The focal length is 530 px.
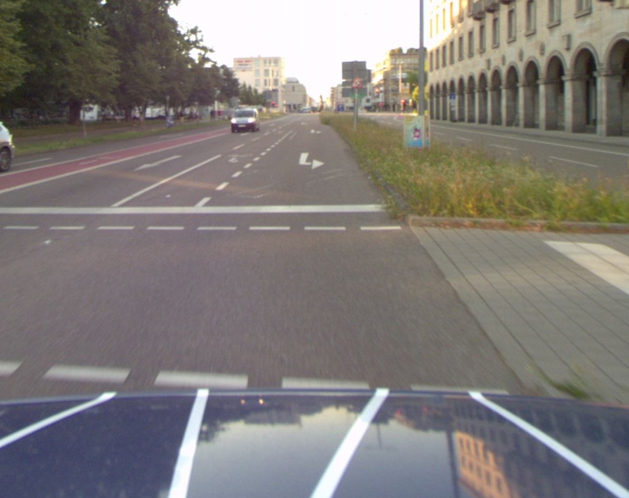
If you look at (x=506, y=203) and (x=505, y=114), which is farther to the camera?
(x=505, y=114)

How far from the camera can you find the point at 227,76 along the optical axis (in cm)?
6409

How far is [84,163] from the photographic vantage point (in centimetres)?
1676

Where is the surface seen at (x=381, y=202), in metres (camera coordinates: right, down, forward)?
(0.99, -0.80, 9.11)

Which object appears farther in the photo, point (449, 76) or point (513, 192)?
point (449, 76)

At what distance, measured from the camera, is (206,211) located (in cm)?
879

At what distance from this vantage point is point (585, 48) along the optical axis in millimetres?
30733

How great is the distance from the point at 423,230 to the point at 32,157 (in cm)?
1824

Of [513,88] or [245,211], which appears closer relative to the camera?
[245,211]

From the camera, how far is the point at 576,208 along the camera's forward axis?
742 cm

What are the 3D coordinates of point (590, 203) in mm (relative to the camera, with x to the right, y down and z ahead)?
(3670, -730, 8330)

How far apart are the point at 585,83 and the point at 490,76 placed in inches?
597

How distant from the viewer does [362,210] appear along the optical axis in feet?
28.7

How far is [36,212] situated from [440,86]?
64.4 meters

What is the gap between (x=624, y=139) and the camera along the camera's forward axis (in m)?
26.8

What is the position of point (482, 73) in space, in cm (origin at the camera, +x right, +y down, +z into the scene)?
(1439, -1563, 4866)

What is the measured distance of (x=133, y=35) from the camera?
40.5 meters

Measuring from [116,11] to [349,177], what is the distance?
34.8m

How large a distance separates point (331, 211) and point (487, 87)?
4564 cm

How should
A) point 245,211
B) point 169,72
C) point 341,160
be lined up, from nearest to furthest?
point 245,211
point 341,160
point 169,72

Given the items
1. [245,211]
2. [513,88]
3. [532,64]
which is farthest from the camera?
[513,88]

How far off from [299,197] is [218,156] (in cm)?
969

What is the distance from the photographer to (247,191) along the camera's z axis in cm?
1058
